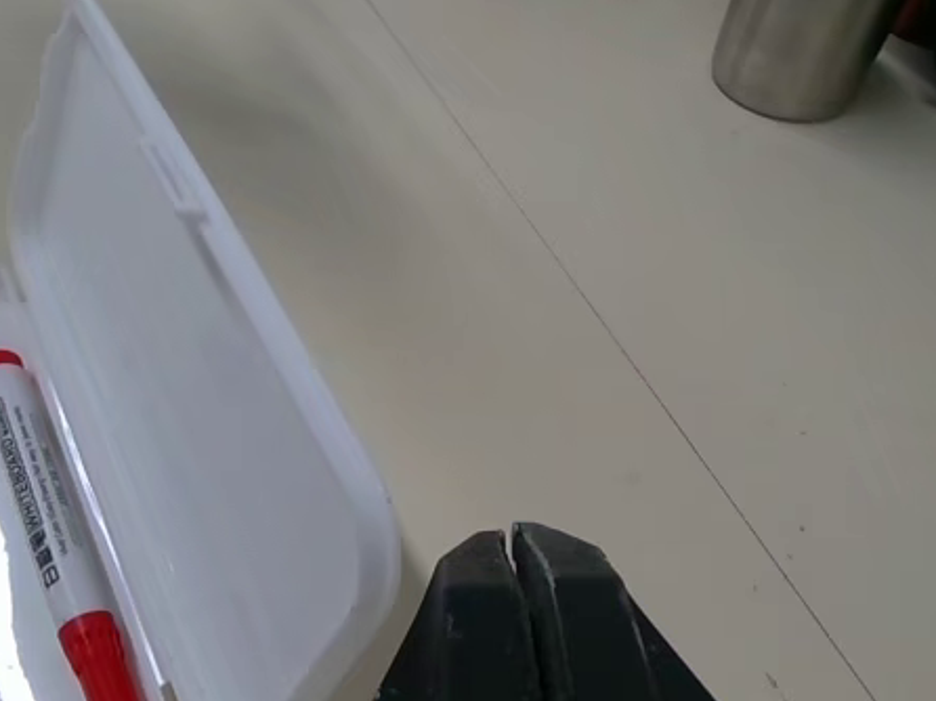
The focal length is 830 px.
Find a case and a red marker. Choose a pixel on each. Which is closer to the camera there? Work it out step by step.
Case: pixel (164, 418), depth ≈ 21.7 cm
Red marker: pixel (57, 538), depth ≈ 24.0 cm
Comparison: 21.7 < 24.0
Closer: case
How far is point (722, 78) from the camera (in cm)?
45.2
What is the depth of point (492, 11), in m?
0.470
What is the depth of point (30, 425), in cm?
26.0
